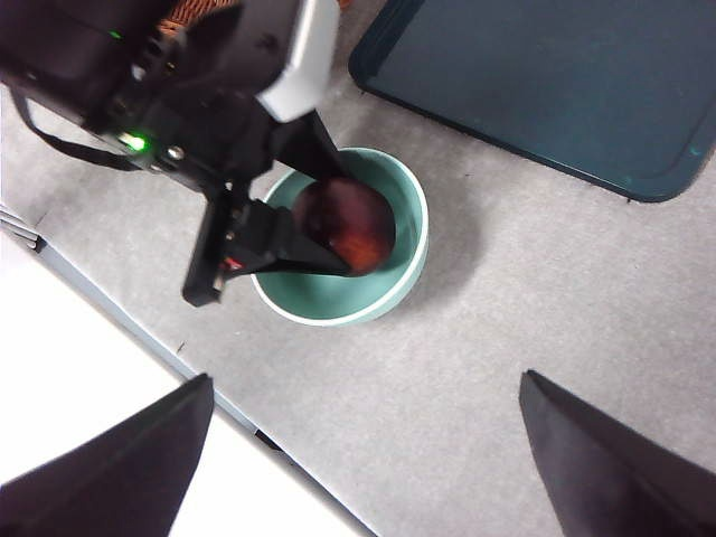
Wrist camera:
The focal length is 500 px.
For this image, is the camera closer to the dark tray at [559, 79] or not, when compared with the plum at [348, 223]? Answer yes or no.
No
